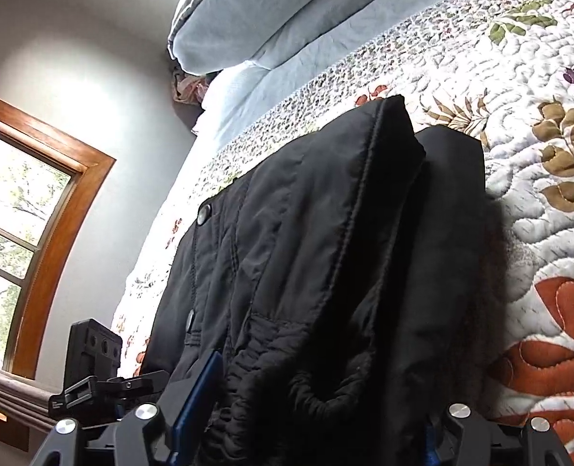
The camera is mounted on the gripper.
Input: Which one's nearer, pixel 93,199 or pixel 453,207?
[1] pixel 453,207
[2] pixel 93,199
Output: 1
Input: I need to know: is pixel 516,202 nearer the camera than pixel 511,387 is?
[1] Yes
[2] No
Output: 2
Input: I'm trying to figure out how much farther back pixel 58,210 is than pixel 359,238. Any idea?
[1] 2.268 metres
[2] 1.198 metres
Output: 2
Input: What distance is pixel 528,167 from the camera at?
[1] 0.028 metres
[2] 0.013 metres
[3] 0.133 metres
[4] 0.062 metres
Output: 3
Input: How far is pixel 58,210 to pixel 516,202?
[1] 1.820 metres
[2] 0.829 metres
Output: 1
